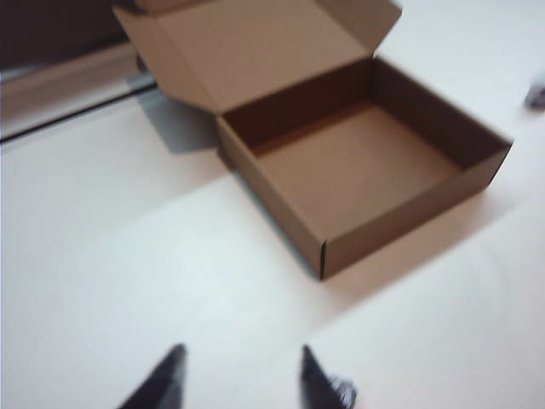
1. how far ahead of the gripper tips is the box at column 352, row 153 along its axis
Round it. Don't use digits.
Thirty-four centimetres.
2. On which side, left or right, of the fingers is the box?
Right.
